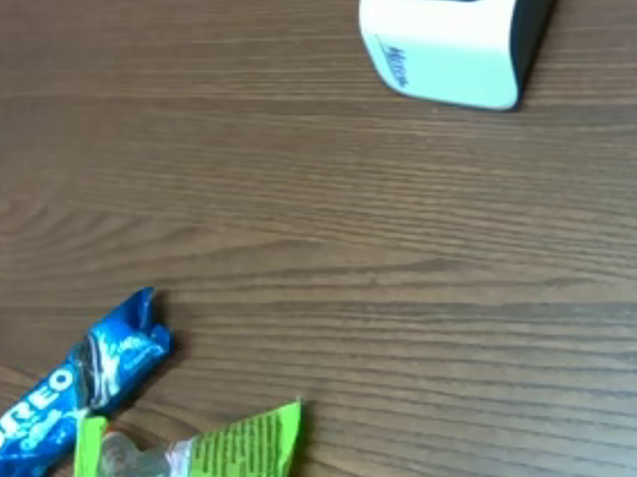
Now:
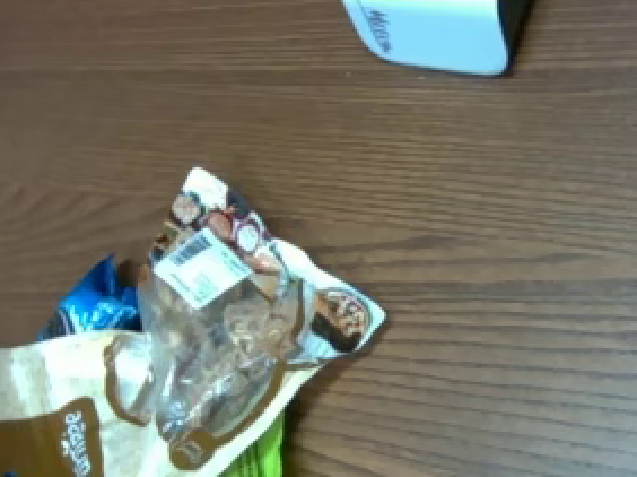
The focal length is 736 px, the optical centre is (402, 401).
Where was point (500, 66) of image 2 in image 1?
[510, 101]
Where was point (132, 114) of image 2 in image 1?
[154, 139]
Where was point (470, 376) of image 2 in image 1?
[478, 392]
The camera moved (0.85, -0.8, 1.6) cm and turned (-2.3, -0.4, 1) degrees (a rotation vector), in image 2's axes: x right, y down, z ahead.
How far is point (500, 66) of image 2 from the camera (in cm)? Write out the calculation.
Same point in image 1: (510, 101)
Lens distortion: small
With the camera's turn undone = (510, 101) rotated by (2.3, 0.4, -1) degrees = (512, 64)
Disparity in x = 512 - 500 = 12 px
Pixels from centre = 512 - 402 = 110 px
Depth = (focal length × move right - pixels from centre × move ahead) / disparity = (736 × 0.85 - 110 × 1.6) / 12 = (625.6 - 176) / 12 = 449.6 / 12 = 37.5 cm
